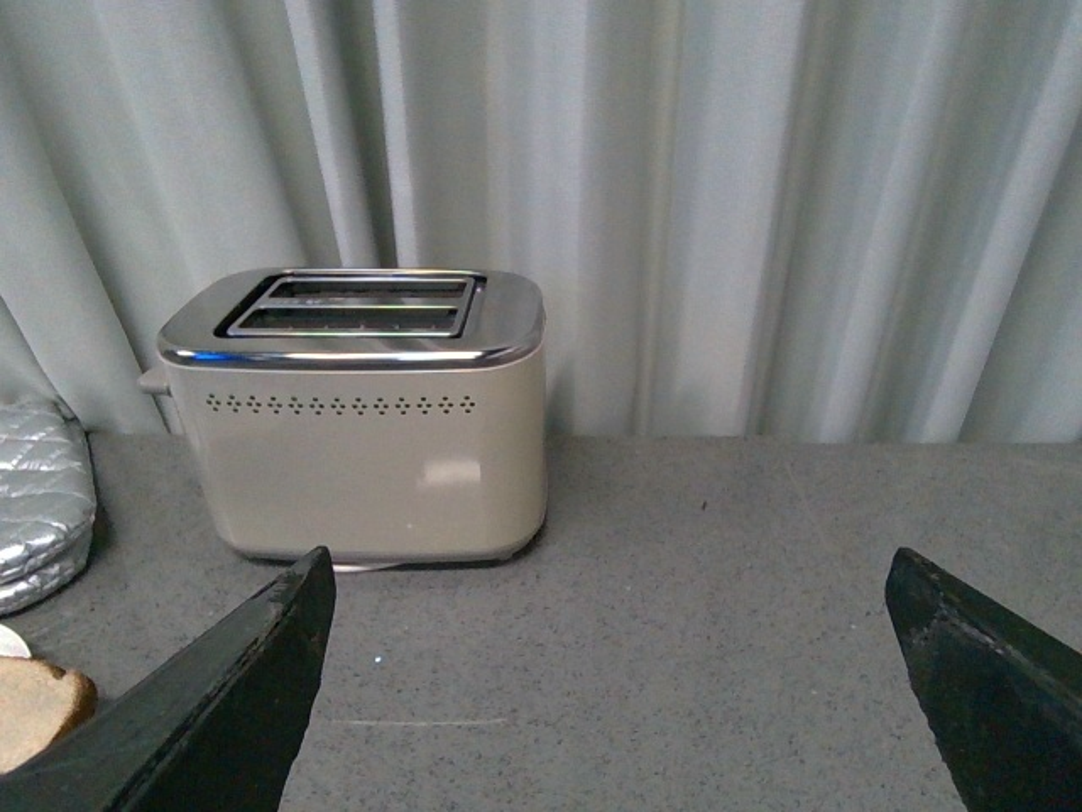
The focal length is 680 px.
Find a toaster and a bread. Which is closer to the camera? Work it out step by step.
Toaster: at (362, 406), depth ≈ 42.0 cm
Bread: at (46, 701), depth ≈ 37.5 cm
Compare the depths: 37.5 < 42.0
Answer: bread
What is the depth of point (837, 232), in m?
0.594
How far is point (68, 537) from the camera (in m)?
0.482
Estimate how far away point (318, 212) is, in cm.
58.0
